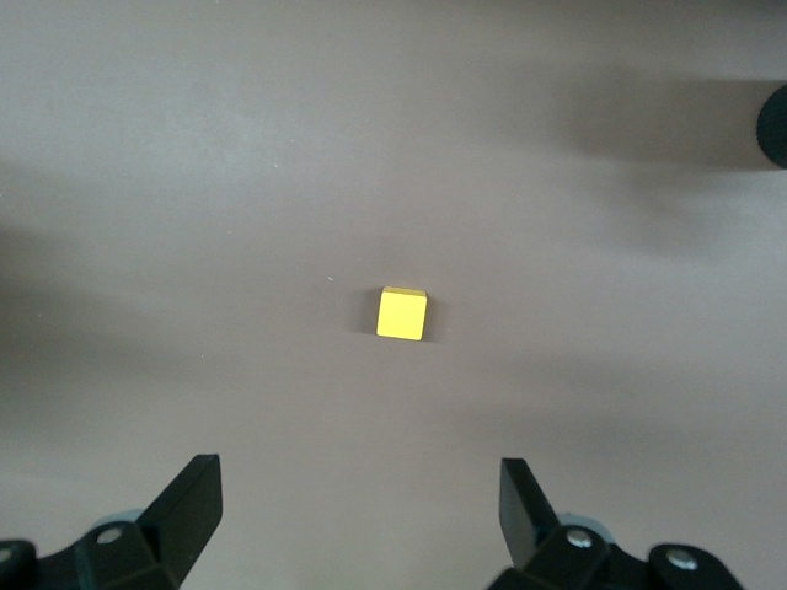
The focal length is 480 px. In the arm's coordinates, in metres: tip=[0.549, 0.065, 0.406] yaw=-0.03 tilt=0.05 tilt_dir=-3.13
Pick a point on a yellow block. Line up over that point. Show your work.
Yellow block: pixel (401, 315)
Where the gripper would land: (398, 312)
Gap right in the picture ≈ 0.003 m
Gap up in the picture ≈ -0.003 m
Picture right, in the arm's axes = (cos(yaw), sin(yaw)) = (cos(-0.03), sin(-0.03)) = (1.000, -0.030)
Picture up, in the arm's axes = (-sin(yaw), cos(yaw)) = (0.030, 1.000)
Move = gap right × picture right + gap up × picture up = 0.003 × (1.000, -0.030) + (-0.003) × (0.030, 1.000) = (0.003, -0.003) m
Goal = tip + move = (0.549, 0.065) + (0.003, -0.003) = (0.552, 0.062) m
Length of the move = √(0.003² + (-0.003)²) = 0.004 m
Lined up before moving (within 0.02 m)? 0.004 < 0.02, so yes
